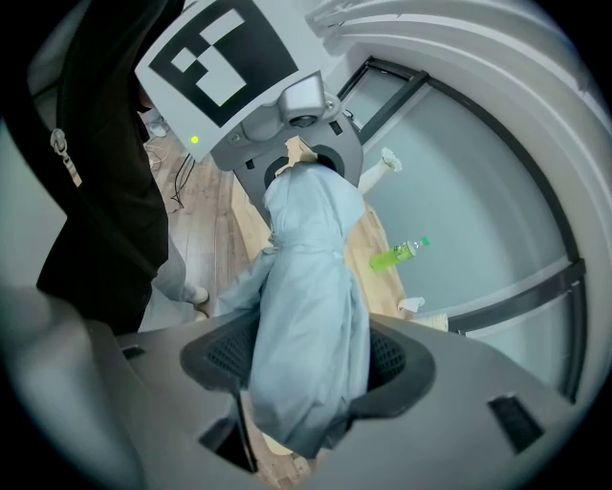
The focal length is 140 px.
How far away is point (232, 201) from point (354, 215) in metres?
0.342

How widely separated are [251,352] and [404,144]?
1454 millimetres

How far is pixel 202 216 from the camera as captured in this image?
0.949 metres

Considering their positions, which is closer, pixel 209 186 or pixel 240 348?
pixel 240 348

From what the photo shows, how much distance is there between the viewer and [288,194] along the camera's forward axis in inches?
4.34

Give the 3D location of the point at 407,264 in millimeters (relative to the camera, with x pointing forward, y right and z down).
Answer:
(927, 746, 173)

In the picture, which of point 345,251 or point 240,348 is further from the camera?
point 345,251

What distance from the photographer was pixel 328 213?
0.378 ft

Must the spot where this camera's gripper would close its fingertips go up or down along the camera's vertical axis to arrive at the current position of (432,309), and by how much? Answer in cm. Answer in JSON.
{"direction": "down", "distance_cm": 41.4}

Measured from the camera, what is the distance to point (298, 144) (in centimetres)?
70.9

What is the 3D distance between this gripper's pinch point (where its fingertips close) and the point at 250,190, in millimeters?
107

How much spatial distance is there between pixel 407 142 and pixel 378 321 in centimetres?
140.7

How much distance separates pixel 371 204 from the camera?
118.9 cm

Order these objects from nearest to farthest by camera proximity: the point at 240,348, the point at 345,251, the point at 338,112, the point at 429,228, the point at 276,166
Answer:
the point at 240,348 → the point at 338,112 → the point at 276,166 → the point at 345,251 → the point at 429,228

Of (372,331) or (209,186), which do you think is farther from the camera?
(209,186)

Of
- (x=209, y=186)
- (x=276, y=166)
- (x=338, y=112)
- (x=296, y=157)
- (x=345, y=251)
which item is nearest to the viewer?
(x=338, y=112)

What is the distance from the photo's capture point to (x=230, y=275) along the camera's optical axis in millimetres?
905

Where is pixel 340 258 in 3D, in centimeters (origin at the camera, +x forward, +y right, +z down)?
(10.1, 2.5, 1.3)

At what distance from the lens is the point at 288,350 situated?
59 mm

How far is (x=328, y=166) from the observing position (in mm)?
126

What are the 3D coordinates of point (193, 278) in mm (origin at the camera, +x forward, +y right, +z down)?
(769, -716, 236)

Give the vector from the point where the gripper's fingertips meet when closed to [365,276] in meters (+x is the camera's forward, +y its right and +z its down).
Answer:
(0.407, 0.231, 0.079)

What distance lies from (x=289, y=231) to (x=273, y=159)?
60 mm

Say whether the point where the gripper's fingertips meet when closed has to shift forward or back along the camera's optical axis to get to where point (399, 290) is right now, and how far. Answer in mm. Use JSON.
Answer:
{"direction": "forward", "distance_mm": 500}

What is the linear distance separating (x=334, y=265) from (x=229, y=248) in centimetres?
105.2

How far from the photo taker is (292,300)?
77 millimetres

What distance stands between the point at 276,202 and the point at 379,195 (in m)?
1.258
